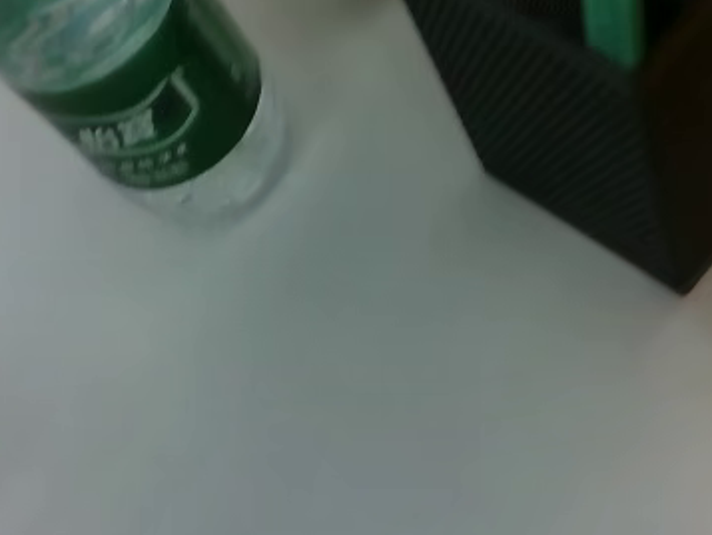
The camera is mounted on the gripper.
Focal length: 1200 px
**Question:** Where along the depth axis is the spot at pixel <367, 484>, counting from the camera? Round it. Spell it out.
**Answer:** Thirty-three centimetres.

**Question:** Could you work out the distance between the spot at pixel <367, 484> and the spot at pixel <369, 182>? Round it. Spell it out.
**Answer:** Nine centimetres.

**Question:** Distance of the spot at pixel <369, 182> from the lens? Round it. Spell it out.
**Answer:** Thirty-seven centimetres.

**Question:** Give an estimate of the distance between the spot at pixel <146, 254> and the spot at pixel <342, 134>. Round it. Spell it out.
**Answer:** Seven centimetres.

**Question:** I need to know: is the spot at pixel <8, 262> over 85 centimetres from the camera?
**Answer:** No.

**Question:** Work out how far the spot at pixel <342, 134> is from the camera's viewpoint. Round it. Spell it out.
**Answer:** Thirty-eight centimetres.

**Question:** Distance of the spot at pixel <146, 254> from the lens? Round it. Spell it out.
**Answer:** Thirty-eight centimetres.

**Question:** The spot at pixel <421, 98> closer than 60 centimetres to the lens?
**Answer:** Yes.

